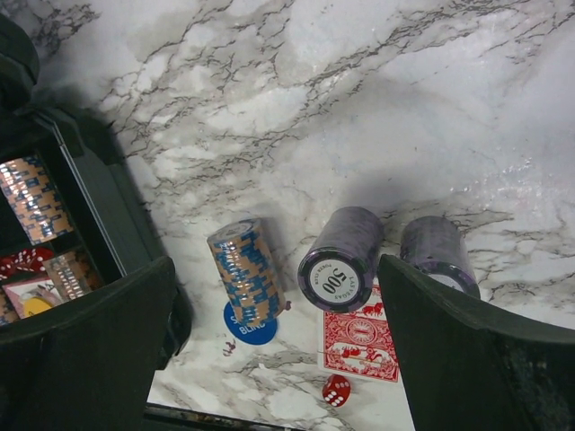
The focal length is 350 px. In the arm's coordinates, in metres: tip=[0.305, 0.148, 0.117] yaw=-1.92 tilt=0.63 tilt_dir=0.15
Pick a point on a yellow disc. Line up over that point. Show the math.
Yellow disc: pixel (34, 305)
Going straight down, the gripper lands at: (332, 199)
Gap right in the image: about -0.274 m
Gap up in the image: about -0.113 m
Image right, in the arm's axes = (cos(yaw), sin(yaw)) = (cos(-1.92), sin(-1.92)) = (-0.342, -0.940)
Image up, in the arm's axes = (-sin(yaw), cos(yaw)) = (0.940, -0.342)
Move = gap right * image right + gap up * image up = -0.274 * (-0.342, -0.940) + (-0.113) * (0.940, -0.342) = (-0.013, 0.296) m
New position = tip + move = (0.305, 0.148) + (-0.013, 0.296) = (0.292, 0.444) m
Length of the move = sqrt((-0.013)^2 + 0.296^2) = 0.296 m
Already lined up (within 0.02 m)? 0.296 >= 0.02, so no
